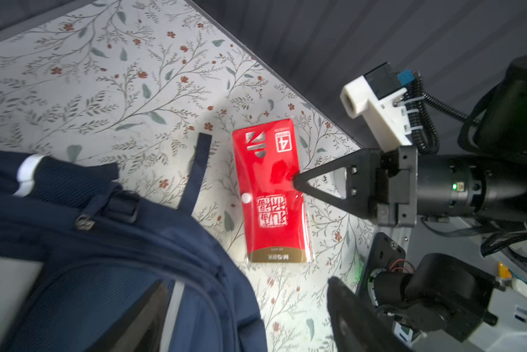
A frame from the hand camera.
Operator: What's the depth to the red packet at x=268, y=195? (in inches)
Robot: 9.6 inches
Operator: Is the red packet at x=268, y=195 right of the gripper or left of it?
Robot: right
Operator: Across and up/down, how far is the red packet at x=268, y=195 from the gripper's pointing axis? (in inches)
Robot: right 1.2 inches, down 1.6 inches
